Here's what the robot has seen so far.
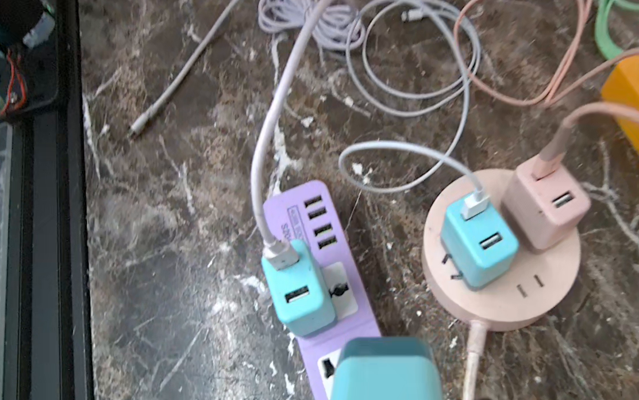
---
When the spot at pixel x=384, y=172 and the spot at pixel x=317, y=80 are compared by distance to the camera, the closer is the spot at pixel x=384, y=172.
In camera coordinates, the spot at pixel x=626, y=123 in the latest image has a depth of 27.1 cm.
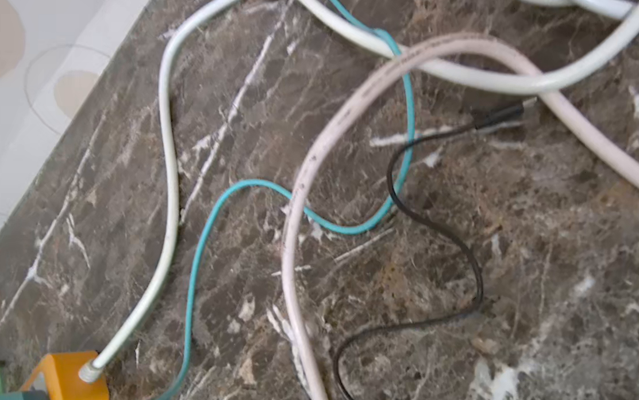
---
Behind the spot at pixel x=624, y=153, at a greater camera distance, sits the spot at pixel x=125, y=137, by 24.6 cm.
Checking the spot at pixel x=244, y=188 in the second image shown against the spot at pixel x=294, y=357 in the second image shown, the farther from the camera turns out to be the spot at pixel x=244, y=188 in the second image shown.
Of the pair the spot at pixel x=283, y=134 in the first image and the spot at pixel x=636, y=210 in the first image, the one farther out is the spot at pixel x=283, y=134 in the first image.
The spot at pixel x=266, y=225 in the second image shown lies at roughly 26.1 cm from the camera.
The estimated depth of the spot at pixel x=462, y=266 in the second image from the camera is 17.6 cm.
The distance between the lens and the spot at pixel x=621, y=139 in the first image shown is 27.4 cm.
